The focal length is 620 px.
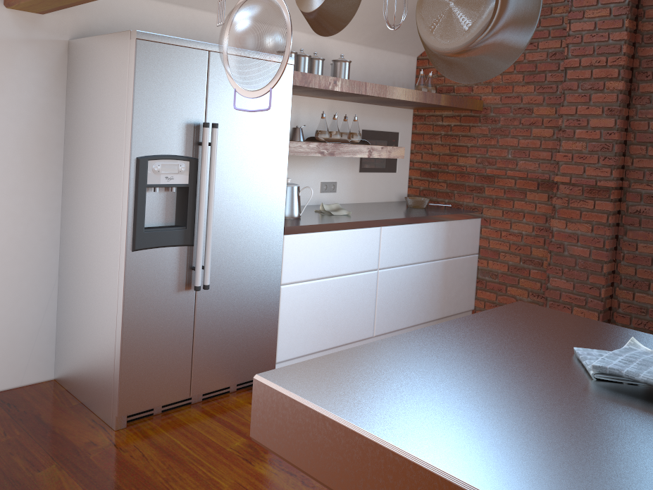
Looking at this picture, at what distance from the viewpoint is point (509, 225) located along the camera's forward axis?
4.59 meters

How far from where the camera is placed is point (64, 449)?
269 centimetres

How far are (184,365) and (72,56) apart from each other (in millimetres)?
1632

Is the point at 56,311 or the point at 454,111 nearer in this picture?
the point at 56,311

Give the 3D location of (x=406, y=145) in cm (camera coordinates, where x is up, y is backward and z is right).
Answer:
(82, -511, 66)

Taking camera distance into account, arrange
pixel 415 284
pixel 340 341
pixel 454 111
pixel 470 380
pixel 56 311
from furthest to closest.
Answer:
pixel 454 111, pixel 415 284, pixel 340 341, pixel 56 311, pixel 470 380

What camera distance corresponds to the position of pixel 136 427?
2.92 meters

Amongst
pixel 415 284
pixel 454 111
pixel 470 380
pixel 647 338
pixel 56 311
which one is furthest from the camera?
pixel 454 111

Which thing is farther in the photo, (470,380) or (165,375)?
(165,375)

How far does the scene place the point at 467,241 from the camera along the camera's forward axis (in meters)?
4.66

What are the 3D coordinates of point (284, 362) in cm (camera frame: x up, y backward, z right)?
(-64, -355, -24)

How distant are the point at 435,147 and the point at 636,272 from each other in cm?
174

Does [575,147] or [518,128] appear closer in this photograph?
[575,147]

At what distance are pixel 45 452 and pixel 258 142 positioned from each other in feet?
5.41

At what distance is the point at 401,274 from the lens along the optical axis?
4151 millimetres

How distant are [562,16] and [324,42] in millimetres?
1658

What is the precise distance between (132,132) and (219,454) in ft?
4.65

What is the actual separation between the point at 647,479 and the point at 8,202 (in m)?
2.94

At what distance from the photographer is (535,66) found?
14.2 ft

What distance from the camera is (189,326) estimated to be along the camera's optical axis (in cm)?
302

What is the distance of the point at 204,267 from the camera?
2.97m

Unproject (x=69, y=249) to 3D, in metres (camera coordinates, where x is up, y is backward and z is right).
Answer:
(-0.02, -3.15, -1.30)

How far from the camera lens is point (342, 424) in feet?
3.50
